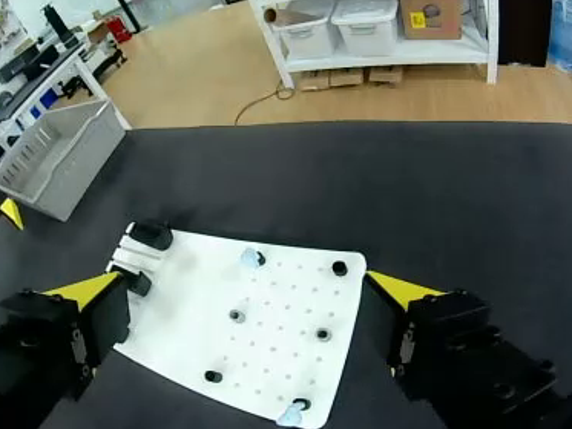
Question: Judging by depth only, is the point at (85, 342) nearer to the viewer than the point at (284, 9)? True or false?
Answer: true

Question: Tell me how far into the scene the point at (417, 141) sits, measured from the camera. [meters] No need to be exact.
Answer: 0.34

Question: What distance separates the point at (325, 255) from the camera? [meters] No need to be exact.
Answer: 0.29

Question: Is the distance from the camera to the point at (516, 216) greater than the distance to the point at (256, 169)? True or false?
Answer: false

Question: What distance is the point at (480, 232) from the camera at? [meters] No need to be exact.
Answer: 0.26

